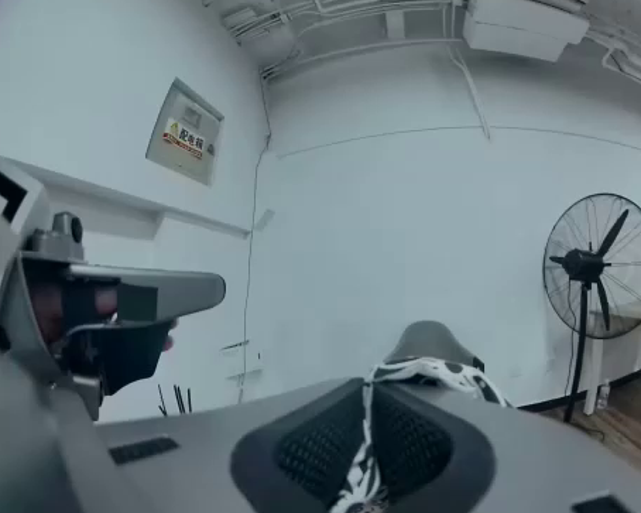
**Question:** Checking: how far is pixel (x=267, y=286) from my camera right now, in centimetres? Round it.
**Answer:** 168

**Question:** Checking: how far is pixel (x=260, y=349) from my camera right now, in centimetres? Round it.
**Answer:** 162

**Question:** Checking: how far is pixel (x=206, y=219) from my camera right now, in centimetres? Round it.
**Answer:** 135

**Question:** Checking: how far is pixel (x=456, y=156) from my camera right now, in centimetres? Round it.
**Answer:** 126

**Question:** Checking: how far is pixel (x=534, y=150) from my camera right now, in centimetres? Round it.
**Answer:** 103

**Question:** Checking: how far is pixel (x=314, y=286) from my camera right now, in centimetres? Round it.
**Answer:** 153

